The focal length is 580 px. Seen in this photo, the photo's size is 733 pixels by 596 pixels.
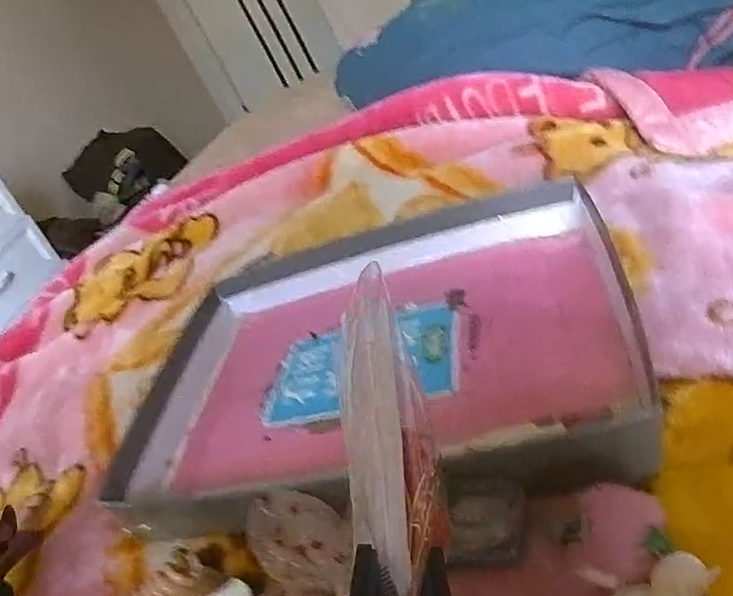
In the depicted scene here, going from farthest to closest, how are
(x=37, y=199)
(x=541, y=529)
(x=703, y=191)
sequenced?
(x=37, y=199)
(x=703, y=191)
(x=541, y=529)

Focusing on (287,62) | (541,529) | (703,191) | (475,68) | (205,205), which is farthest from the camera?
(287,62)

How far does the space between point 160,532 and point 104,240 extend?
579mm

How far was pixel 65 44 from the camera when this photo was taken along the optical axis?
225.8cm

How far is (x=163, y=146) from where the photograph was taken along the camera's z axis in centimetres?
226.7

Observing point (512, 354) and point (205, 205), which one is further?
point (205, 205)

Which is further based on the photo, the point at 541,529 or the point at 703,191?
the point at 703,191

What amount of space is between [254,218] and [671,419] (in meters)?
0.536

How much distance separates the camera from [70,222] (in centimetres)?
171.9

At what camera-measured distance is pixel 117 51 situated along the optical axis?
8.534ft

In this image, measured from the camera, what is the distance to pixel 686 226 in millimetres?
324

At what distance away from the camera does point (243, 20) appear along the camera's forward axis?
3.107 meters

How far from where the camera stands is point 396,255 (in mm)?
431

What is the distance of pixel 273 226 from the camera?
2.058 ft

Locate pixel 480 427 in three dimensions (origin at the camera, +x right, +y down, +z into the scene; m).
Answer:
(0.057, 0.063, 0.276)

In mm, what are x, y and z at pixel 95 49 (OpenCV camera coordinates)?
(-1331, -1308, 2455)

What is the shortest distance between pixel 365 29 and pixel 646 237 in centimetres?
253.0

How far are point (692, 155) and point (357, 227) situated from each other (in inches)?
11.95

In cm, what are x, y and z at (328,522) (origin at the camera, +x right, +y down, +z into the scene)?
(-1.6, 9.0, 21.9)

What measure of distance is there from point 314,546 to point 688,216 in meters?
0.300

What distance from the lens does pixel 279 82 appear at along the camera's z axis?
3.350m

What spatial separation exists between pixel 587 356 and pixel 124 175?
2167 mm
